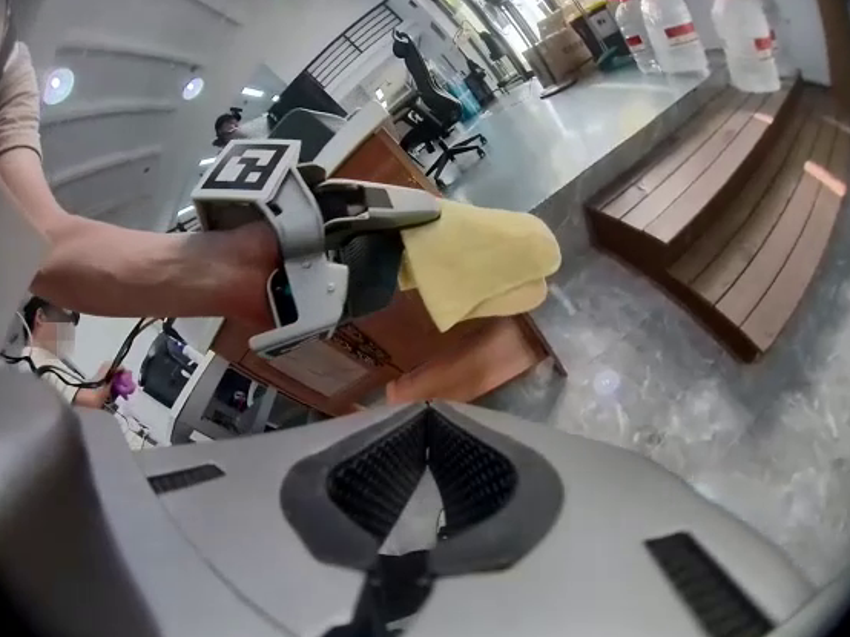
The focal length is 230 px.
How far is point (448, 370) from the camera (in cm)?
75.9
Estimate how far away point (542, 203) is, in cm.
71.4
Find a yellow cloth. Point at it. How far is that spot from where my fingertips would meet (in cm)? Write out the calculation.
Where the fingertips would meet: at (414, 396), depth ~ 10.7 cm
Yellow cloth: at (476, 261), depth ~ 20.6 cm
Forward = object depth - fingertip depth = 20.6 - 10.7 = 9.9 cm
Right of the fingertips ~ 5.0 cm
Down from the fingertips ~ -7.6 cm
Total distance = sqrt(forward**2 + right**2 + down**2) = sqrt(9.9**2 + 5.0**2 + (-7.6)**2) = 13.4 cm
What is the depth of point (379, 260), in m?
0.201
